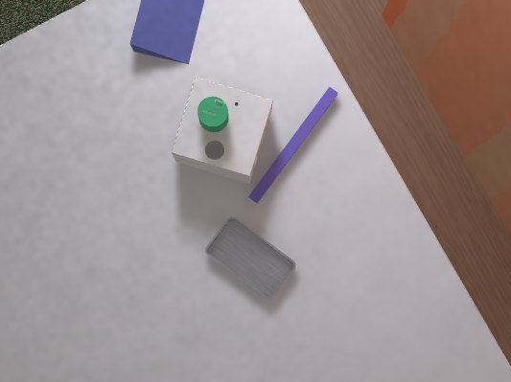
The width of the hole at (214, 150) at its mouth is 21 mm.
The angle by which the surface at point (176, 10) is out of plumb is 68°.
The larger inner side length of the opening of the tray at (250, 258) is 90 mm.
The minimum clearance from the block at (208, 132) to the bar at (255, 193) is 8 mm.
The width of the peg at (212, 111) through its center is 32 mm.
